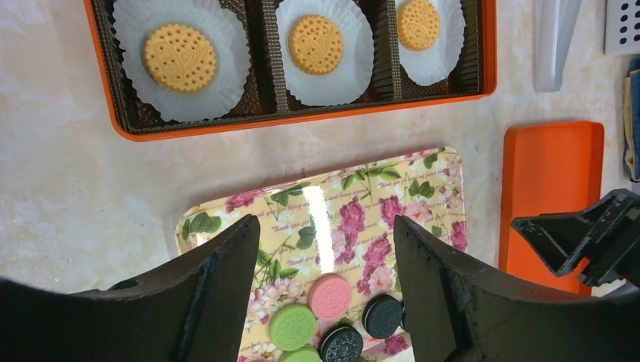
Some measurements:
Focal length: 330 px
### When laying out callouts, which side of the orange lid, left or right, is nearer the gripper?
left

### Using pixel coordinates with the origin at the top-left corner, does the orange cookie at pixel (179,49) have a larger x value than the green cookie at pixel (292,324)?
no

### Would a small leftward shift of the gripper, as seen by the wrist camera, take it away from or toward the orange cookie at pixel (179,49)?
toward

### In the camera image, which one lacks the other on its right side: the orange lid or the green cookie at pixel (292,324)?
the orange lid

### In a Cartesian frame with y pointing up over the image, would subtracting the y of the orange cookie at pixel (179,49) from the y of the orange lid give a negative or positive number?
negative

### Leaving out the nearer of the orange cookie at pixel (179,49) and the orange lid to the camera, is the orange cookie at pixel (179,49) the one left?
no

